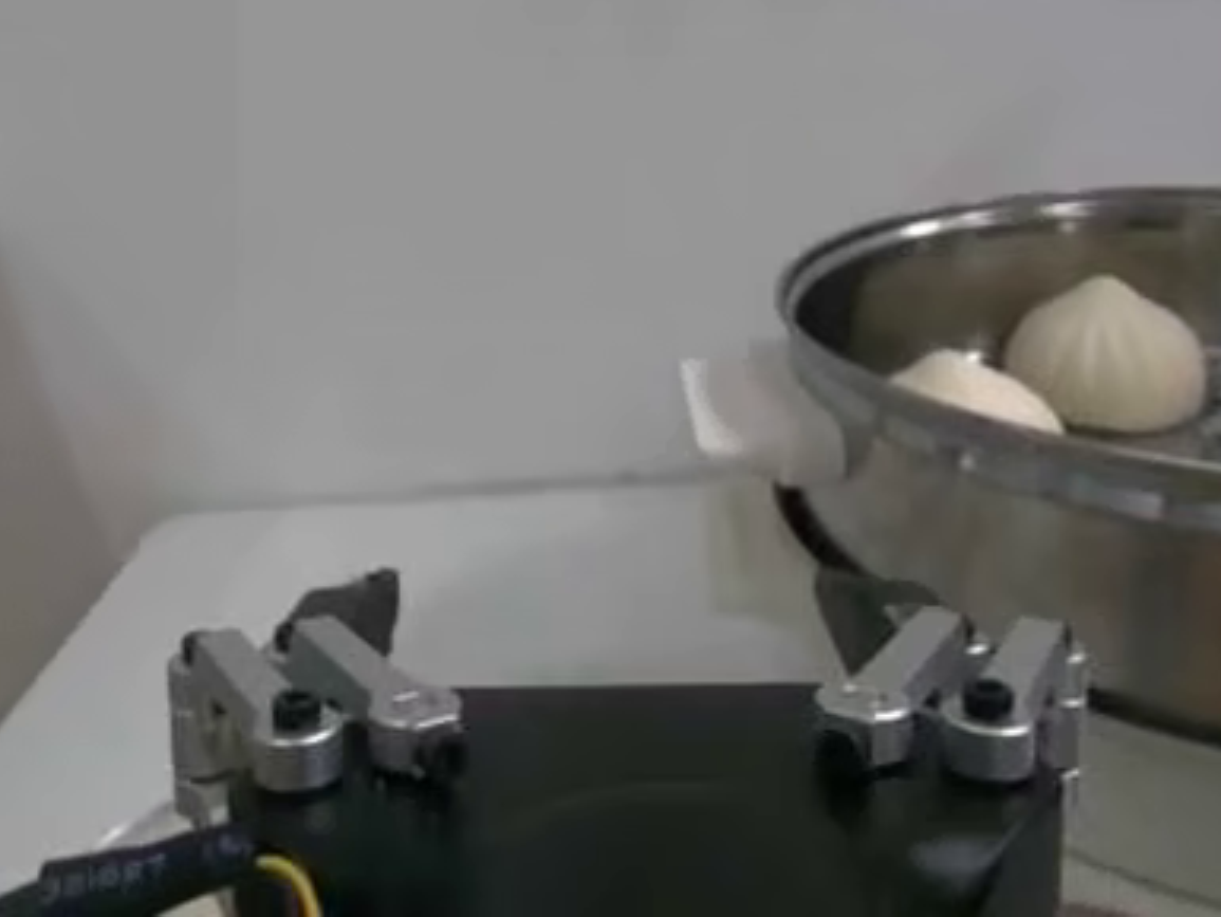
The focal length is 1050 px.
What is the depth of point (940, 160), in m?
0.643
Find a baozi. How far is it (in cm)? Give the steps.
Location: (1105, 350)
Opposite edges: (1044, 303), (1186, 420)
Size in the image = √((1186 − 1044)² + (420 − 303)²) = 184 px
Real size ≈ 6.9 cm
Distance = focal length × real size / size in the image = 1050 × 6.9 / 184 = 39.4 cm
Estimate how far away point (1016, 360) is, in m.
0.435
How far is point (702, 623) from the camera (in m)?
0.562
